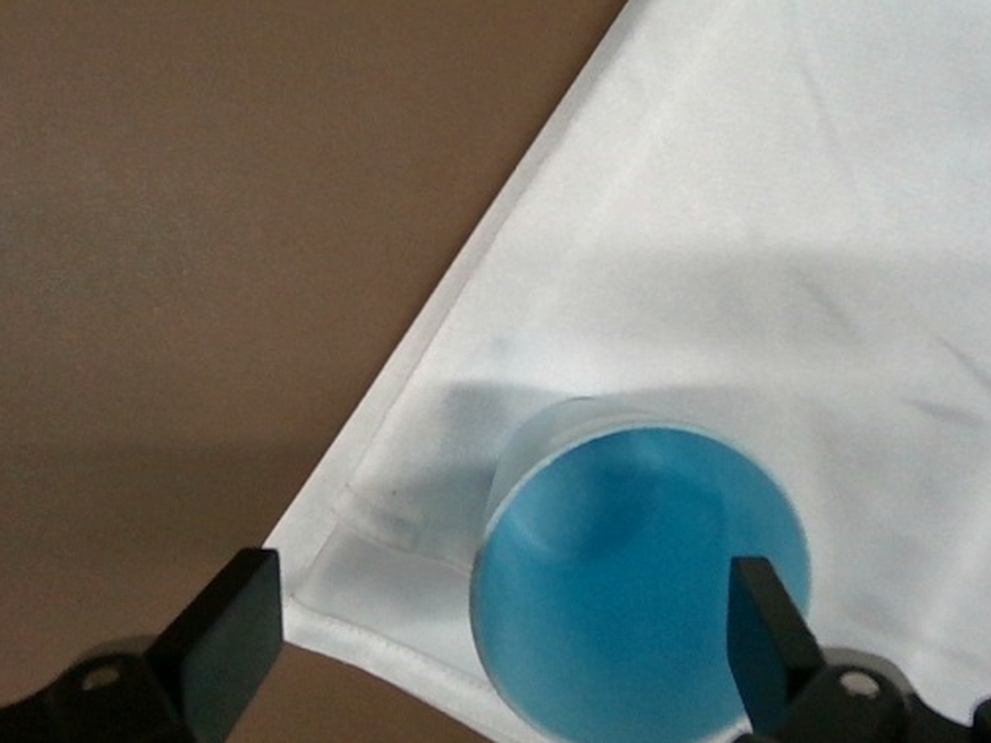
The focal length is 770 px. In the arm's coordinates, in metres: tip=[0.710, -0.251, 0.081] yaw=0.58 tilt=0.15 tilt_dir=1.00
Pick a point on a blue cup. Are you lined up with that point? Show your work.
Blue cup: pixel (623, 511)
Going straight down, the gripper lands at: (491, 516)
Offset right in the image ~ 0.044 m
Offset up in the image ~ -0.008 m
Image right, in the arm's axes = (cos(yaw), sin(yaw)) = (cos(0.58), sin(0.58)) = (0.836, 0.548)
Image up, in the arm's axes = (-sin(yaw), cos(yaw)) = (-0.548, 0.836)
Move = offset right * image right + offset up * image up = 0.044 * (0.836, 0.548) + (-0.008) * (-0.548, 0.836) = (0.041, 0.017) m
Target = tip + move = (0.710, -0.251) + (0.041, 0.017) = (0.751, -0.234) m
Distance to move = sqrt(0.041**2 + 0.017**2) = 0.044 m
Lined up (within 0.02 m)? 0.044 >= 0.02, so no
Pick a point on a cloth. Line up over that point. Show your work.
Cloth: pixel (844, 213)
Going straight down, the gripper lands at: (491, 516)
Offset right in the image ~ 0.123 m
Offset up in the image ~ 0.088 m
Image right, in the arm's axes = (cos(yaw), sin(yaw)) = (cos(0.58), sin(0.58)) = (0.836, 0.548)
Image up, in the arm's axes = (-sin(yaw), cos(yaw)) = (-0.548, 0.836)
Move = offset right * image right + offset up * image up = 0.123 * (0.836, 0.548) + 0.088 * (-0.548, 0.836) = (0.055, 0.141) m
Target = tip + move = (0.710, -0.251) + (0.055, 0.141) = (0.765, -0.110) m
Distance to move = sqrt(0.055**2 + 0.141**2) = 0.151 m
Lined up already (within 0.02 m)? 0.151 >= 0.02, so no
